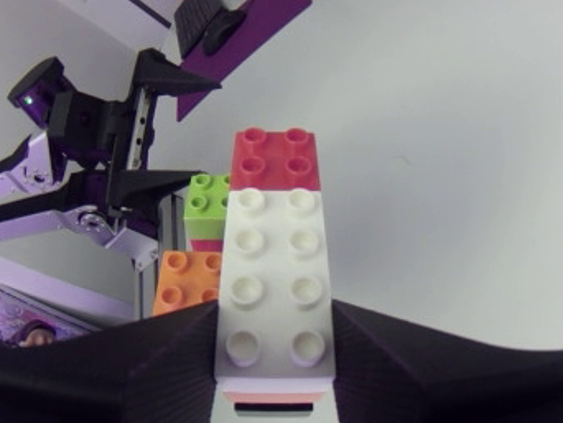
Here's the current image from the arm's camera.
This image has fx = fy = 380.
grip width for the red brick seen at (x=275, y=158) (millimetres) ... 31
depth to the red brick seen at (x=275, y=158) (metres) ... 0.138
